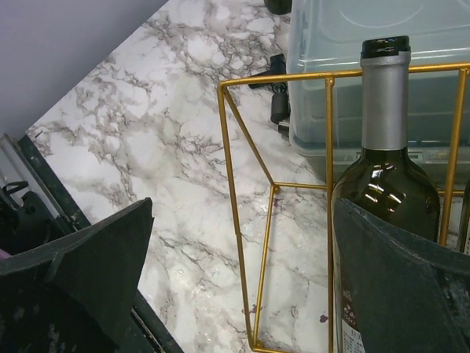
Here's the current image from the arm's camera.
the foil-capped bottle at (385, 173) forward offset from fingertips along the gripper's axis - 4.4 cm
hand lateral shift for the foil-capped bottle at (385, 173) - Right by 9.2 cm
